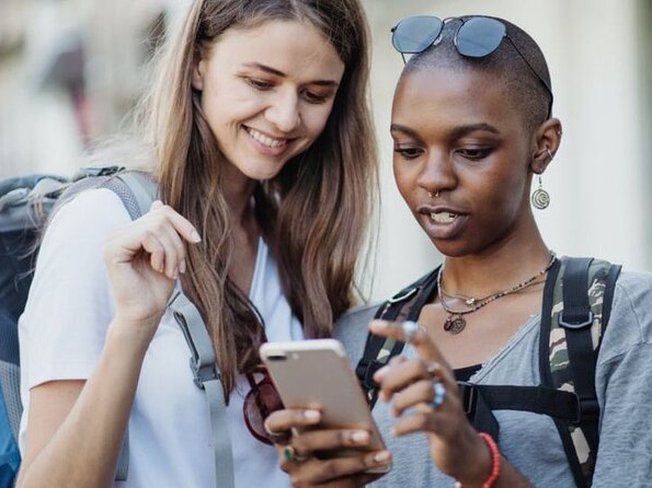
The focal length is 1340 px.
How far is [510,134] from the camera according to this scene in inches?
119

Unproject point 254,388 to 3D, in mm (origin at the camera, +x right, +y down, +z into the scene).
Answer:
(-179, 364, 3357)

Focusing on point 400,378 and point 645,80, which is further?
point 645,80

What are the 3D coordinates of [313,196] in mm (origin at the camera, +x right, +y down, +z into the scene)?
(-35, -137, 3840)

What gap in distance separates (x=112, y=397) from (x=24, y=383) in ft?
1.47

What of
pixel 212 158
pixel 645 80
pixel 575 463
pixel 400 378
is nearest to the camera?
pixel 400 378

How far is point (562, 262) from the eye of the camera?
3.08 meters

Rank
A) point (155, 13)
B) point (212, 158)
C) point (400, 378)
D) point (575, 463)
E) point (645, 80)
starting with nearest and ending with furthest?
point (400, 378) → point (575, 463) → point (212, 158) → point (645, 80) → point (155, 13)

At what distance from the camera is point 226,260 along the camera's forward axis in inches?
139

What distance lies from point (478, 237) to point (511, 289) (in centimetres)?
17

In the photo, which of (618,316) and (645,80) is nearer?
(618,316)

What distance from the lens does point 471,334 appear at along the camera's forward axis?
3.14 meters

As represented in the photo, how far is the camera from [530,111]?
10.1 ft

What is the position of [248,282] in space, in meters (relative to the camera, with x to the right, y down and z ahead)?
(-0.21, 0.11, 3.63)

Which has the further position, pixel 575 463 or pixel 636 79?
pixel 636 79

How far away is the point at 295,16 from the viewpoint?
3472 mm

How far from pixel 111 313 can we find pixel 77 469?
408mm

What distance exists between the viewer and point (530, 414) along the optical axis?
2834mm

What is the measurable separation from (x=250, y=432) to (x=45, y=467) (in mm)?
553

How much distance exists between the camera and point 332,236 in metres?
3.78

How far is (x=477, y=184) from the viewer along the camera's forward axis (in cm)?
300

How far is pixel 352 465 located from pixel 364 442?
0.10 meters

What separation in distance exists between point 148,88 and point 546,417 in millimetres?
1879
